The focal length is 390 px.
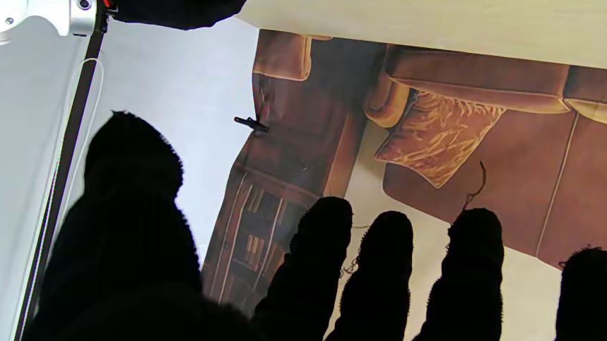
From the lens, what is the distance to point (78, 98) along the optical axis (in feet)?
2.911

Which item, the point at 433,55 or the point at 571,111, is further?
the point at 433,55

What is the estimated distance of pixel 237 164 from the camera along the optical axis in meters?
1.018

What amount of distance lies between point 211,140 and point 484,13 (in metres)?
0.799

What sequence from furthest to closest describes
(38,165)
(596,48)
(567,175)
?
(38,165)
(567,175)
(596,48)

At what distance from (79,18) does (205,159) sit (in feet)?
2.341

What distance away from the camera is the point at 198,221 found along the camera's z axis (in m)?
1.129

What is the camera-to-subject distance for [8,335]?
91.4 centimetres

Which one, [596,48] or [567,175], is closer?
[596,48]

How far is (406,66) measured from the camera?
35.74 inches

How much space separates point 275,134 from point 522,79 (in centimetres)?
56.2

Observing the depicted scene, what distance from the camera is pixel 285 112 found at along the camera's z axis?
0.987 metres

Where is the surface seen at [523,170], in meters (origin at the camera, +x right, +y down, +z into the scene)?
(0.432, 0.000, 0.751)

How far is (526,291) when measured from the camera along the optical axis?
710 millimetres

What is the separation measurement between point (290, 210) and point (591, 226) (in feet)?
1.981

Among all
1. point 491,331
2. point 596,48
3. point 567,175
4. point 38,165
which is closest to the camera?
point 491,331

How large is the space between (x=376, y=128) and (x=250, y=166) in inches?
13.11

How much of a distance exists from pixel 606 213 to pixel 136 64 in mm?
1038

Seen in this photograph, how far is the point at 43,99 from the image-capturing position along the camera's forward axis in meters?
0.844

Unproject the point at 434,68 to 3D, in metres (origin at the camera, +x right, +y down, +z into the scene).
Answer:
(0.298, -0.233, 0.876)

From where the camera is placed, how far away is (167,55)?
1.010 meters

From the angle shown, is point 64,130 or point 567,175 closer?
point 567,175

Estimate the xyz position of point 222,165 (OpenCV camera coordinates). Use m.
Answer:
(-0.229, -0.015, 1.110)
